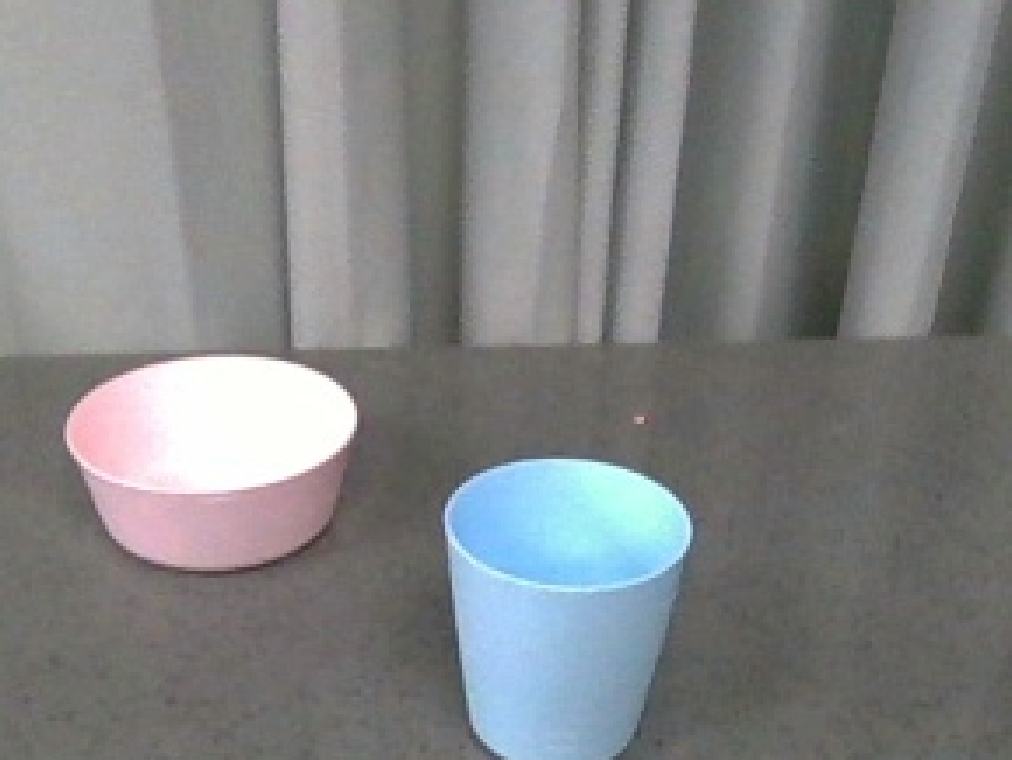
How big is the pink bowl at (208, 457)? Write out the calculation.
Real size ≈ 11.3 cm
Edges: (75, 462), (344, 462)
Size in pixels = 344 − 75 = 269 px
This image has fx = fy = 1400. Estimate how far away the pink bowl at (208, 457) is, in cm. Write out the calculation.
Distance from the camera = focal length × real size / size in pixels = 1400 × 11.3 / 269 = 58.8 cm
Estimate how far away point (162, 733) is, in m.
0.478
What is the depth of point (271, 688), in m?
0.501
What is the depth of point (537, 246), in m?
0.703
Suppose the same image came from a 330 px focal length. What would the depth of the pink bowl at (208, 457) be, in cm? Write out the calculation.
Distance from the camera = focal length × real size / size in pixels = 330 × 11.3 / 269 = 13.9 cm
